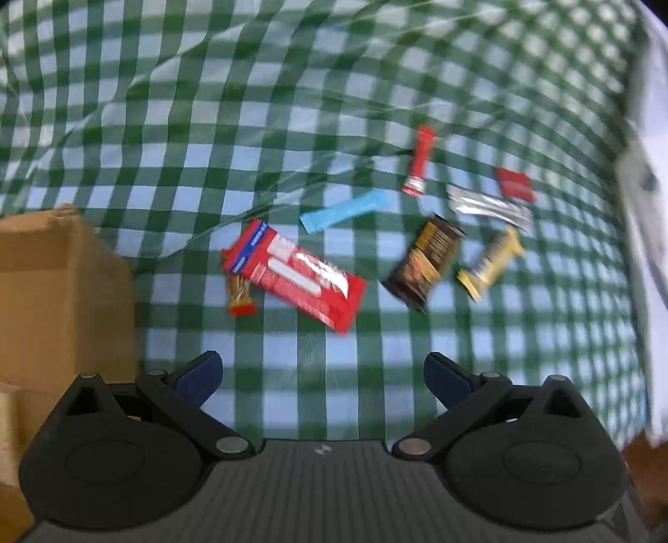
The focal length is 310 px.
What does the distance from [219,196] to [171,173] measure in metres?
0.070

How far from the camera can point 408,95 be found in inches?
13.13

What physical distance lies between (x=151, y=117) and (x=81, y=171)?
0.119 metres

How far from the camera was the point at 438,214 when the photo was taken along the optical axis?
339mm

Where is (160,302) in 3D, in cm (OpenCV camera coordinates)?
(-16.2, 2.3, 27.4)

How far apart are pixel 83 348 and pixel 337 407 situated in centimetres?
22.1

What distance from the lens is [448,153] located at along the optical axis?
388 millimetres

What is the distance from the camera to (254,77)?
0.932 feet

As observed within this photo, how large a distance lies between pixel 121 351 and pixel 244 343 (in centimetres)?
11.6

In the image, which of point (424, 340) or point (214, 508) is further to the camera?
point (424, 340)

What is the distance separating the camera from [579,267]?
1.293 ft

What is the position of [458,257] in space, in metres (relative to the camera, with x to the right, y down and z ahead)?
(0.159, -0.025, 0.347)

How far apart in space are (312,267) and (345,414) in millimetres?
145

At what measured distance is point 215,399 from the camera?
256mm

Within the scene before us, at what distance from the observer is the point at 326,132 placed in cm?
33.6

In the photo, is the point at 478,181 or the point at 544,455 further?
the point at 478,181

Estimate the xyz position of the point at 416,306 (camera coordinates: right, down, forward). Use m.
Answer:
(0.096, 0.029, 0.318)

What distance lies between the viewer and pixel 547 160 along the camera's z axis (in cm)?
42.4

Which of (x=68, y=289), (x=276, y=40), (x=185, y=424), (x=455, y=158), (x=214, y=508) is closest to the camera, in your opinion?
(x=214, y=508)

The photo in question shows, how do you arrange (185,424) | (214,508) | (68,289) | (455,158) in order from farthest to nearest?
(455,158), (68,289), (185,424), (214,508)

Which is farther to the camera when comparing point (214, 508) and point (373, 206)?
point (373, 206)

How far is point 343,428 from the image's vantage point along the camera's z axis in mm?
267

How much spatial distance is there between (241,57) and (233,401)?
0.350 metres
